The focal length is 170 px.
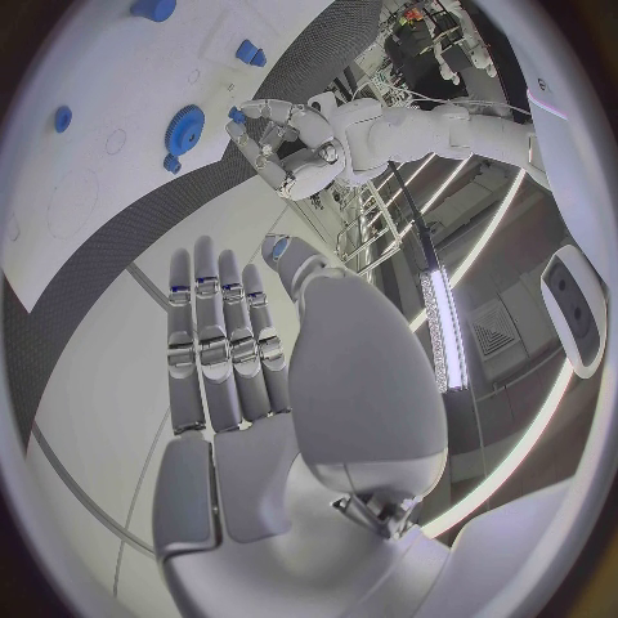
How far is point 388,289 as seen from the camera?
2.162 m

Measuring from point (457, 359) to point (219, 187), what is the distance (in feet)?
2.754

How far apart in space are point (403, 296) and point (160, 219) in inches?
89.51

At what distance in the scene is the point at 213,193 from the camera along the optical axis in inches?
16.13

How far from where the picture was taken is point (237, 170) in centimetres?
43.9

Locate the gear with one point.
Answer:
(184, 126)

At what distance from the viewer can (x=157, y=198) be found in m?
0.207

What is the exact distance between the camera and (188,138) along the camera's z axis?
0.156 meters

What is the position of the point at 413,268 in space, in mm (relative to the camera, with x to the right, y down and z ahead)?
(1424, -416, 1953)

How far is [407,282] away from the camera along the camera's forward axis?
1967 mm

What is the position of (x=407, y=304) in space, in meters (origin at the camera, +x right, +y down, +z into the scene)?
(1.249, -0.040, 1.868)

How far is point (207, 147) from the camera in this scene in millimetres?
232

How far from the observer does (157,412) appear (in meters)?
0.773

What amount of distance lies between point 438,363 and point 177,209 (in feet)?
2.591

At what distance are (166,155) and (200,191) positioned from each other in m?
0.185
